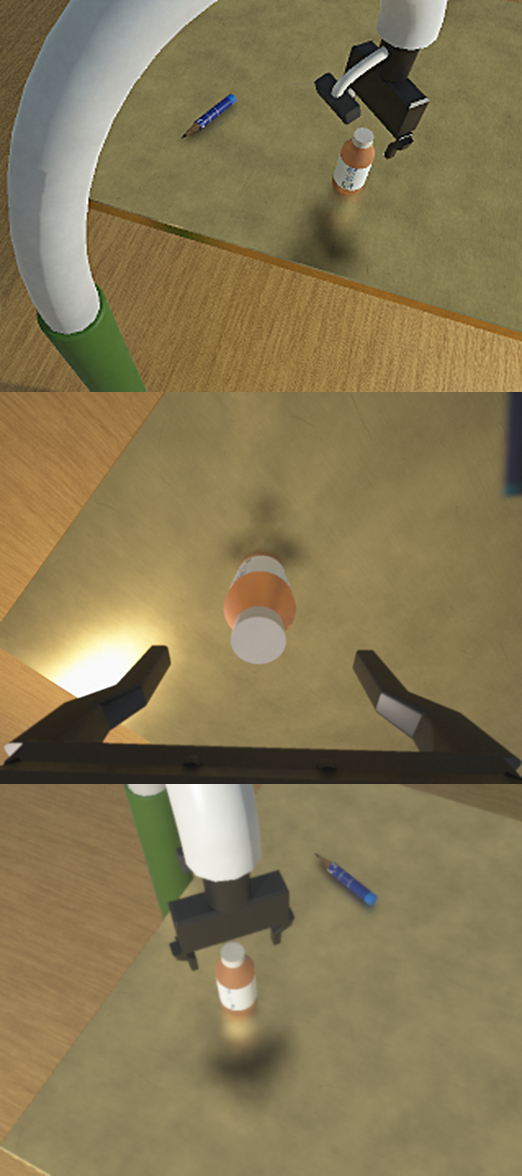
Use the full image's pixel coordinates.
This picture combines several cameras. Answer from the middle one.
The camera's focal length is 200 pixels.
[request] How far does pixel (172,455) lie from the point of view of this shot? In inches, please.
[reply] 7.2
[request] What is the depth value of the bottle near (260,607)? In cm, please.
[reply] 11.5
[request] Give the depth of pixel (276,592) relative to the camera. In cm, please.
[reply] 12.9
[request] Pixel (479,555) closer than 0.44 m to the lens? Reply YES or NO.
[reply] YES
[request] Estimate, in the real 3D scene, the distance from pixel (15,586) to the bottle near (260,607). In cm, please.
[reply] 156.8
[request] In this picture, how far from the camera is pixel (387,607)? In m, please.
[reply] 0.233
